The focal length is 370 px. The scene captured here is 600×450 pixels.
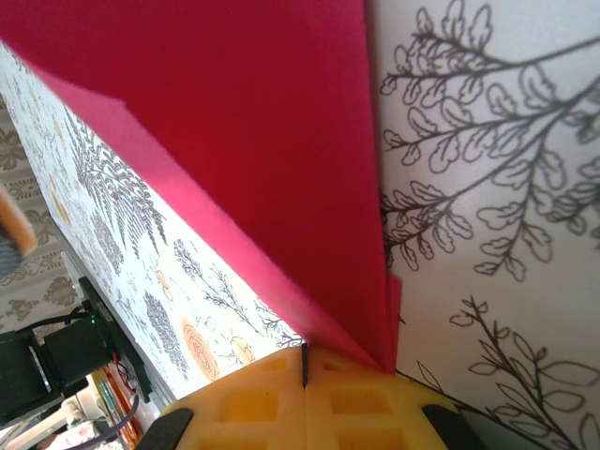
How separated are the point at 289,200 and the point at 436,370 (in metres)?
0.04

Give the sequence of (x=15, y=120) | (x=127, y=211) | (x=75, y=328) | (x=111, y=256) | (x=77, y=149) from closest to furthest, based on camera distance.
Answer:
(x=127, y=211), (x=77, y=149), (x=111, y=256), (x=75, y=328), (x=15, y=120)

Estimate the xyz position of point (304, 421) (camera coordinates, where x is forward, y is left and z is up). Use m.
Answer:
(0.058, 0.000, -0.032)

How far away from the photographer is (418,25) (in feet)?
0.15

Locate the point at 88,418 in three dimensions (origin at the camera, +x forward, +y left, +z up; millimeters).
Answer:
(1161, 688, -622)

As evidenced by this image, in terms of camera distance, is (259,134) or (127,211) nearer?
(259,134)

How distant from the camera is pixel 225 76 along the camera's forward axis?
0.193 feet

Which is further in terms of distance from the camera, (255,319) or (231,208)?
(255,319)

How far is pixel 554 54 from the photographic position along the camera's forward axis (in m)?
0.04

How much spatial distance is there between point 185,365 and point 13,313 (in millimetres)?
635

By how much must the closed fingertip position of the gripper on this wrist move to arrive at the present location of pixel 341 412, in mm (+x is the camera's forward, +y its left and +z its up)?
(-30, -6, 3)

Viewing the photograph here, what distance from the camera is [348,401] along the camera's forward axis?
0.225 feet

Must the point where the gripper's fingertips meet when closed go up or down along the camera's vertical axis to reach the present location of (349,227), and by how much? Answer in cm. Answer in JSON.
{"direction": "up", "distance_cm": 3.5}

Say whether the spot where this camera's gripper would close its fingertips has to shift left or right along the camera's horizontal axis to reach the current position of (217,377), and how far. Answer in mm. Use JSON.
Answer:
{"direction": "left", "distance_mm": 41}

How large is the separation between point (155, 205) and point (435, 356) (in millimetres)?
125

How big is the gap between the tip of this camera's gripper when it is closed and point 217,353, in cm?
7.8

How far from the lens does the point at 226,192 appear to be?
0.06 meters

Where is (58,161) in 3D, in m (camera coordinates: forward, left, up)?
(0.306, 0.207, 0.053)

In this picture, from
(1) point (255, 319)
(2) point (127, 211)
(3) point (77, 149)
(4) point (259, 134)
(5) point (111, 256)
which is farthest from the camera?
(5) point (111, 256)

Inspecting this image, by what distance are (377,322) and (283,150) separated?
0.04 metres

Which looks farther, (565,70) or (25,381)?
(25,381)

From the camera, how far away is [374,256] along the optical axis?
0.209 ft

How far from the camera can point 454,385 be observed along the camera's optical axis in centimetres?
6.2

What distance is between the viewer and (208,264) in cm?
12.9

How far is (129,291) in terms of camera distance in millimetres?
272
